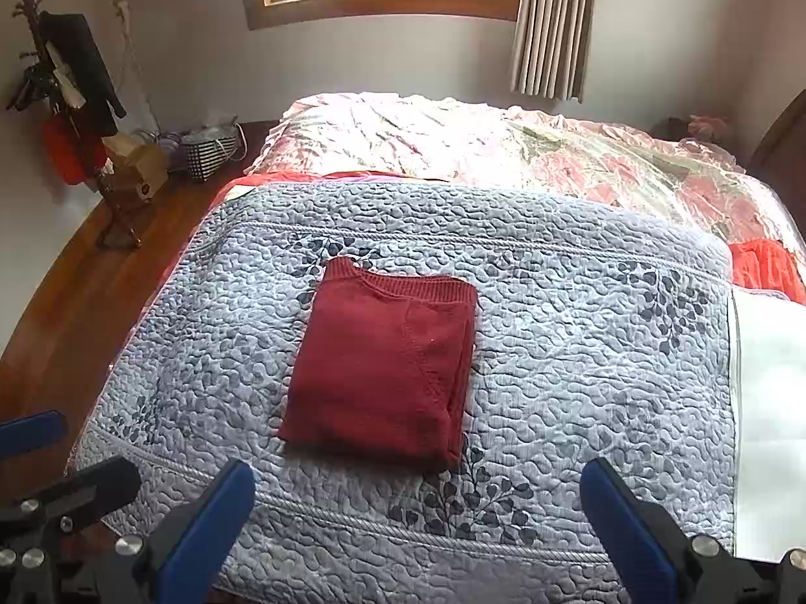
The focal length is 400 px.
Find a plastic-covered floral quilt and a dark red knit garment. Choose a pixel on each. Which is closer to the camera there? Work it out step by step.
Plastic-covered floral quilt: at (514, 142), depth ~ 121.5 cm
Dark red knit garment: at (384, 362), depth ~ 52.6 cm
Depths: 52.6 < 121.5
Closer to the camera: dark red knit garment
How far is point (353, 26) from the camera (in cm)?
146.6
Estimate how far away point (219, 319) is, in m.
0.606
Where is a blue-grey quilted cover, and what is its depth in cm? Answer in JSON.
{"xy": [579, 382], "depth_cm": 53.4}
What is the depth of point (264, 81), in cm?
176.6
